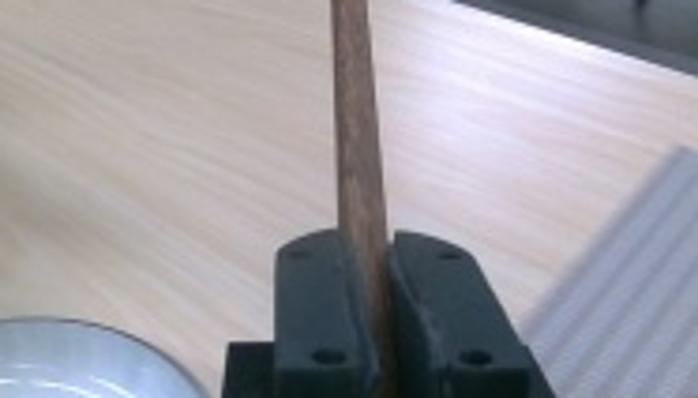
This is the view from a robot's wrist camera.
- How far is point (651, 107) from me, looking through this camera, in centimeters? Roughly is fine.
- About 48 centimeters.
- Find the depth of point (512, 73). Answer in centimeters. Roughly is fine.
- 51 centimeters.
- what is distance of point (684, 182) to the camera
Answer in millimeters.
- I'd estimate 427 millimeters.
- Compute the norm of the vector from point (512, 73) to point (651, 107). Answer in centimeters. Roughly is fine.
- It's about 8 centimeters.
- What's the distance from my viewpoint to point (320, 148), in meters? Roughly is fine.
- Its depth is about 0.46 meters.
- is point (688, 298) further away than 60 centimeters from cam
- no
